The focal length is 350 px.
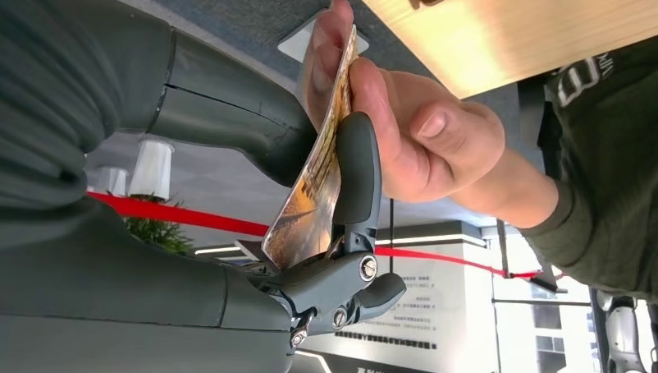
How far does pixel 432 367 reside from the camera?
17.496 ft

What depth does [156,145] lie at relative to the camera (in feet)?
9.304

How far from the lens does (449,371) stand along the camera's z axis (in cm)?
516.5

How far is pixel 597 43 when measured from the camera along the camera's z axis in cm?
46.2

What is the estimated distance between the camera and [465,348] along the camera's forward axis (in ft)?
16.759

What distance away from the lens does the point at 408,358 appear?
5639 millimetres
